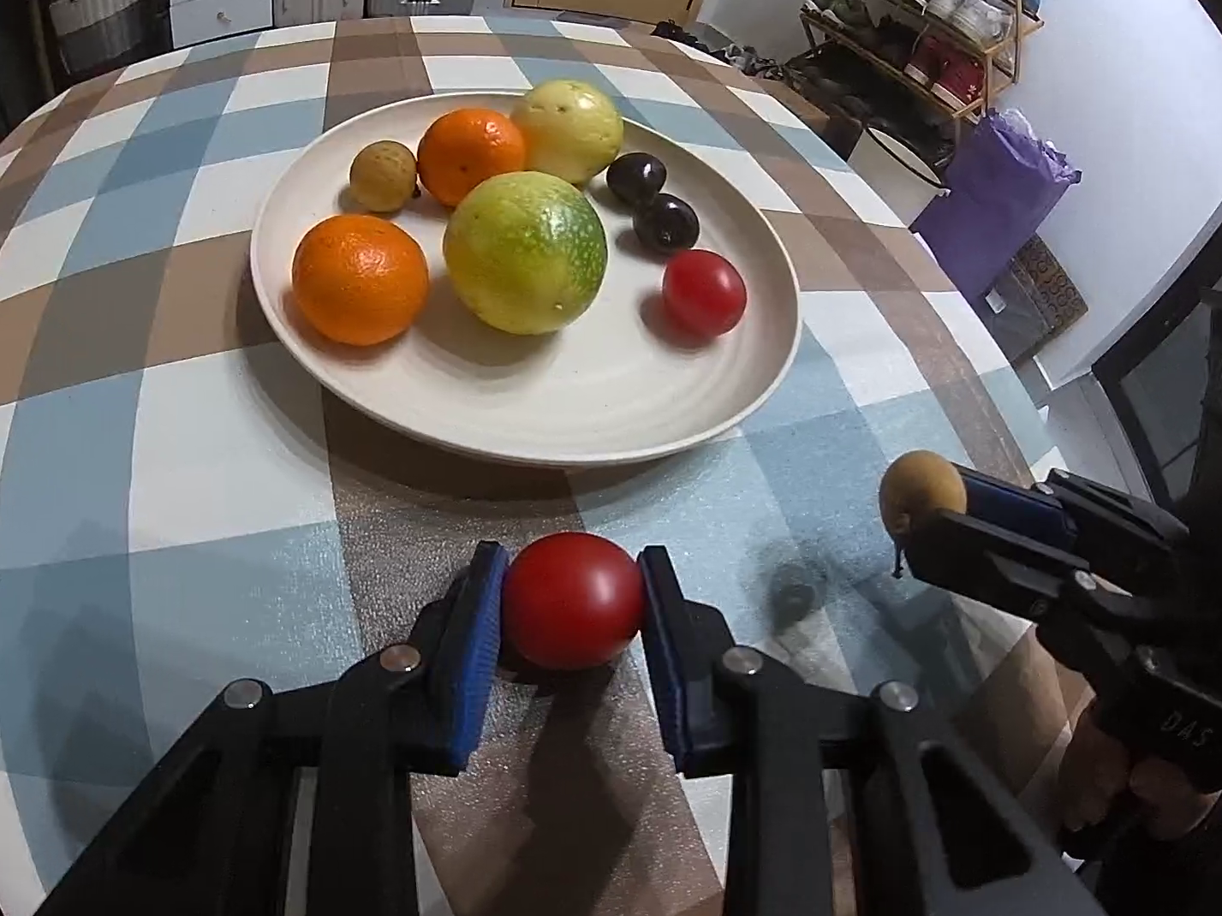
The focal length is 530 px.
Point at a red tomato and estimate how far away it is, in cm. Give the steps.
Pixel: (703, 290)
Endpoints: (694, 249), (713, 341)
Size in pixels = sqrt((713 - 694)^2 + (341 - 249)^2) = 94 px
True size: about 3.2 cm
Depth = focal length * true size / size in pixels = 530 * 3.2 / 94 = 18.0 cm
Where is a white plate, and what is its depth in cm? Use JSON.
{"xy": [550, 419], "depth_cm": 15.5}
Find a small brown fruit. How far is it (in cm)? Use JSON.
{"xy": [383, 176], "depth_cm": 16.9}
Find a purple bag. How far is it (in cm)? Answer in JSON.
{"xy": [998, 205], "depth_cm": 86.6}
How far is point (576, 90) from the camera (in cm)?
18.5
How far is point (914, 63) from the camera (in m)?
0.943
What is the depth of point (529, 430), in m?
0.150
